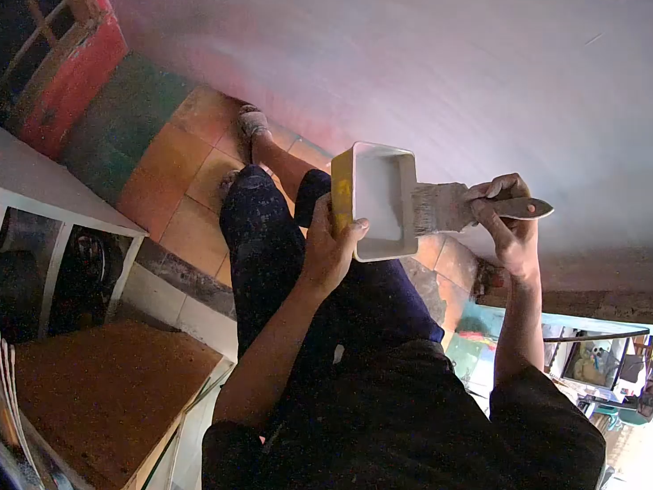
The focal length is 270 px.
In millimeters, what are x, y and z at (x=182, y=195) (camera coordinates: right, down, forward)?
(-511, -170, 855)

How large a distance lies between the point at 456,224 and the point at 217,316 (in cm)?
84.4

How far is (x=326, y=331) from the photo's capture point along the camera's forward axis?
0.429 m

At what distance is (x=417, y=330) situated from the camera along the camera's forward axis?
1.450ft

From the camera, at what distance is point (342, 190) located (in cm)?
36.1

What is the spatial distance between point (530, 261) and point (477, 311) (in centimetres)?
99.2

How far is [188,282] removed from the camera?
2.834 feet

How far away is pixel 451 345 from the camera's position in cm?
110.8

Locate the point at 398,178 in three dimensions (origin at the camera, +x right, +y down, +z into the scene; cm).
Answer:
(10.9, -10.2, 39.8)

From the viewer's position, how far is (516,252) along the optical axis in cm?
26.3

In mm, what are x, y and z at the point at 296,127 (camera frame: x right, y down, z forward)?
(-116, -421, 921)

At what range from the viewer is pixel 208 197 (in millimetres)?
872

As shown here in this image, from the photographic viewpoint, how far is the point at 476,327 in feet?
3.591

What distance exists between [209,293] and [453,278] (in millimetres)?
989

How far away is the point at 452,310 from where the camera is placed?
107.8cm

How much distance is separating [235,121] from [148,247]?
0.551 metres
